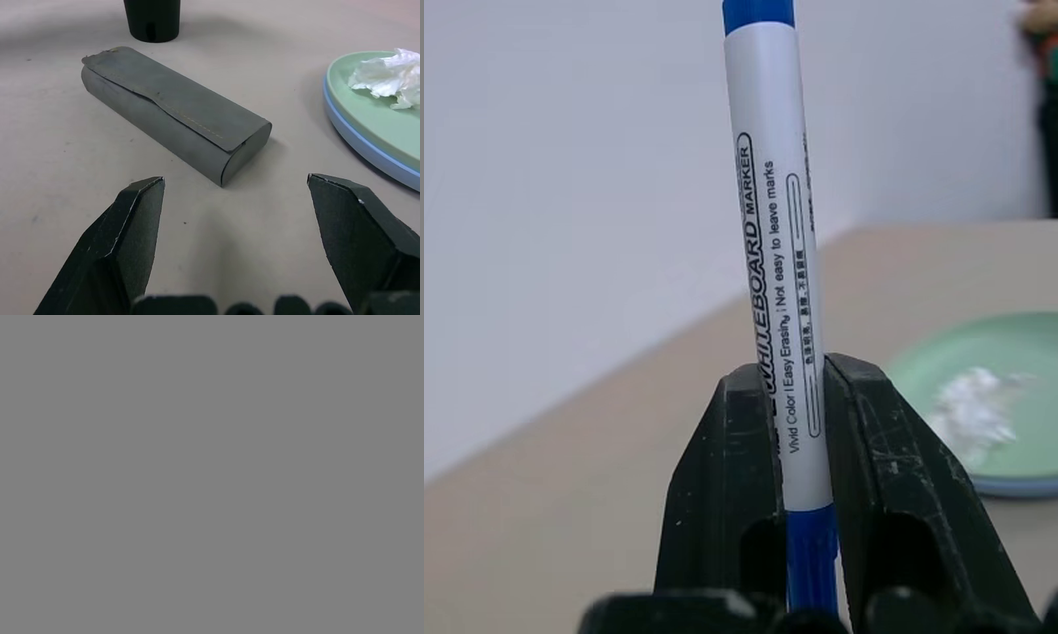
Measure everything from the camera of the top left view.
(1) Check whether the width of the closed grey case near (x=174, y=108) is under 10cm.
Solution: yes
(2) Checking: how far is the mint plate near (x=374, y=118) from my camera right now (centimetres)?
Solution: Maybe 22.1cm.
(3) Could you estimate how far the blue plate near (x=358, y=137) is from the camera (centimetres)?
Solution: I'd say 17.3cm.
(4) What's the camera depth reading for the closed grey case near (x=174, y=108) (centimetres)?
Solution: Roughly 17.1cm from the viewpoint.
